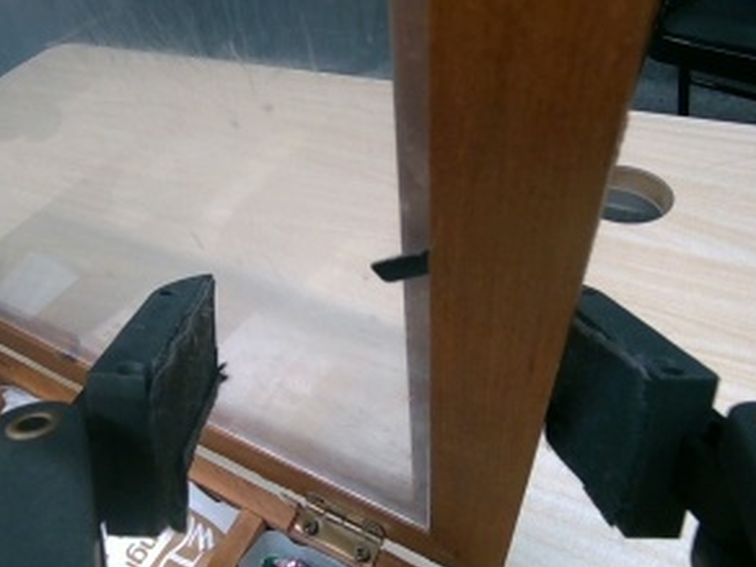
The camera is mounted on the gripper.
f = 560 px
Input: How far from the camera would you say the brass hinge at (337, 532) is?
Options: 15 centimeters | 7 centimeters | 32 centimeters
Output: 15 centimeters
